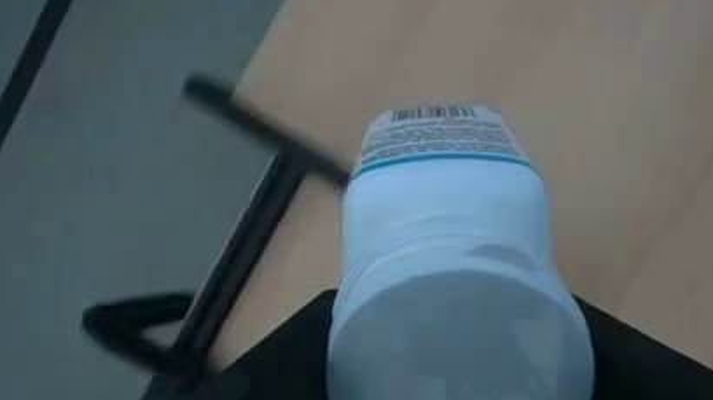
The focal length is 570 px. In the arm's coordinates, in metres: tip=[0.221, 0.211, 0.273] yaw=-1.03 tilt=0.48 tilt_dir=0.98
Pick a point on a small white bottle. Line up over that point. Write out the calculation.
Small white bottle: pixel (462, 369)
Where the gripper would land: (446, 318)
Offset right in the image ≈ 0.007 m
Offset up in the image ≈ -0.004 m
Image right, in the arm's axes = (cos(yaw), sin(yaw)) = (cos(-1.03), sin(-1.03)) = (0.515, -0.857)
Image up, in the arm's axes = (-sin(yaw), cos(yaw)) = (0.857, 0.515)
Move = offset right · image right + offset up · image up = 0.007 · (0.515, -0.857) + (-0.004) · (0.857, 0.515) = (0.000, -0.008) m
Goal = tip + move = (0.221, 0.211) + (0.000, -0.008) = (0.221, 0.203) m
Distance to move = √(0.000² + (-0.008)²) = 0.008 m
Lined up before the move (within 0.02 m)? 0.008 < 0.02, so yes
